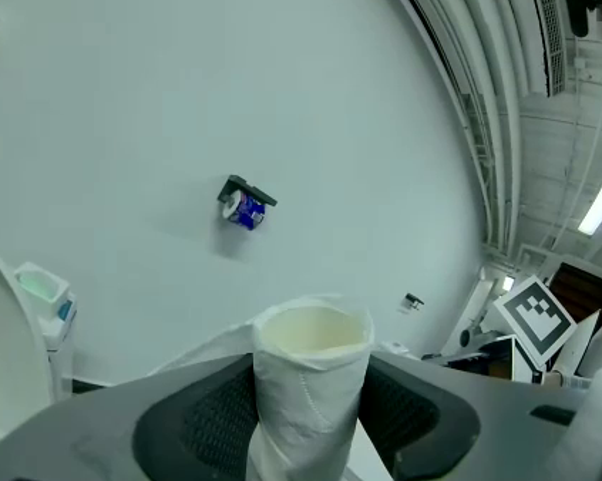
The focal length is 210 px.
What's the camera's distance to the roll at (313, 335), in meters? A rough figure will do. The depth is 0.09 m.
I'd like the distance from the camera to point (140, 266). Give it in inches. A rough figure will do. 25 in.
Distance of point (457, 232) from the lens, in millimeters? Somewhere near 2241 mm.
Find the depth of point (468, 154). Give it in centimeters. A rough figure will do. The camera is 191 cm from point (468, 154).
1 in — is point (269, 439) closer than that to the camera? No
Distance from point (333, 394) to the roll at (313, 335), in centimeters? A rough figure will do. My estimate is 3 cm.
